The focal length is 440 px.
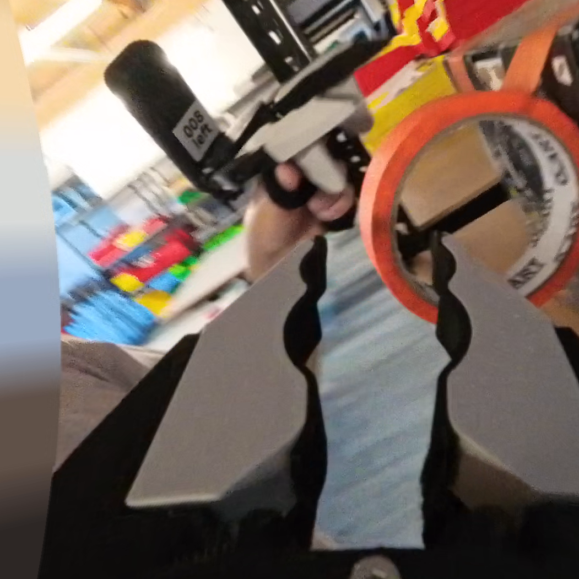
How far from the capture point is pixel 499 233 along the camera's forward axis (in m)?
0.430

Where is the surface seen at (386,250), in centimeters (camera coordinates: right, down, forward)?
(3.8, -1.5, 16.1)

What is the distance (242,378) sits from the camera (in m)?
0.086

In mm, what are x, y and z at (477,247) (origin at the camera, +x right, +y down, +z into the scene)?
(202, -45, 439)

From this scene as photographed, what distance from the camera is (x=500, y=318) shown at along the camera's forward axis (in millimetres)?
89

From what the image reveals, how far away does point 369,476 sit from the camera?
1780mm

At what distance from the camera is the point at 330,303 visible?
11.623 feet

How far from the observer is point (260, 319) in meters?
0.100

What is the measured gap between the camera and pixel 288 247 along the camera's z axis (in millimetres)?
376

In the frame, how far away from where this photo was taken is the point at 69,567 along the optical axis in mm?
64

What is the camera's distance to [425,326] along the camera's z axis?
2.424 m
